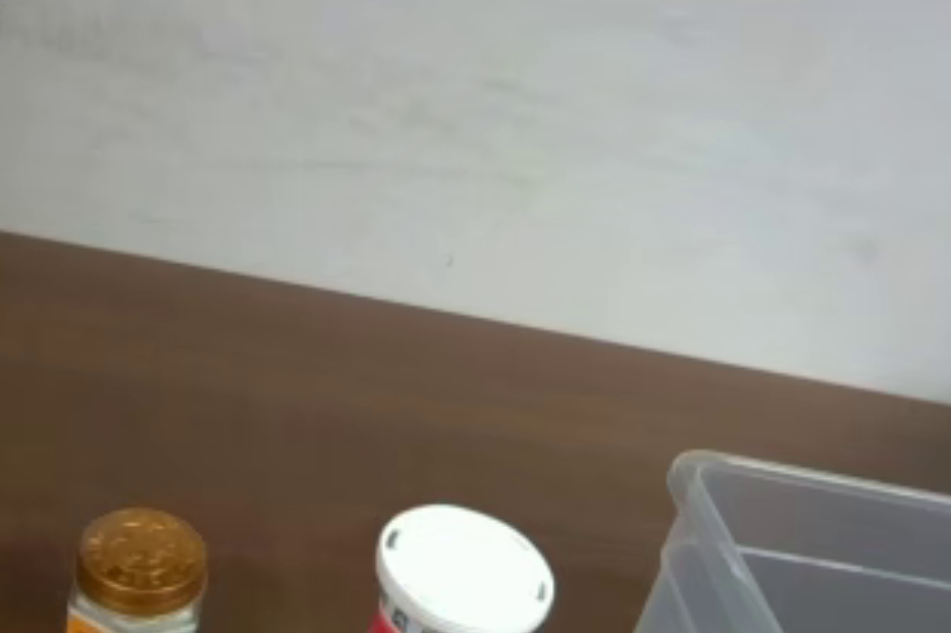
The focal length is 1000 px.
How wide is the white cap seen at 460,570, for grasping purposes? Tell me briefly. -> It measures about 3.2 cm.
